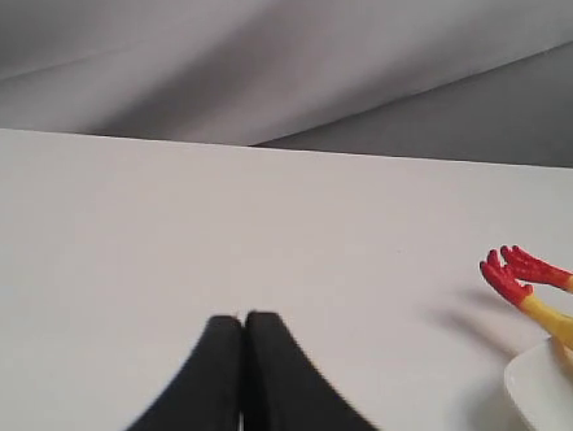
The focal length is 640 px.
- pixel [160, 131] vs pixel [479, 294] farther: Pixel [160, 131].
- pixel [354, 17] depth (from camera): 50.4 cm.
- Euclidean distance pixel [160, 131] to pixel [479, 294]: 29.5 cm.
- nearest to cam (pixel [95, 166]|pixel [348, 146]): Pixel [95, 166].
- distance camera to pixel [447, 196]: 44.2 cm.
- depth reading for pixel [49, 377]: 25.6 cm.
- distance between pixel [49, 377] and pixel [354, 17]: 36.4 cm.
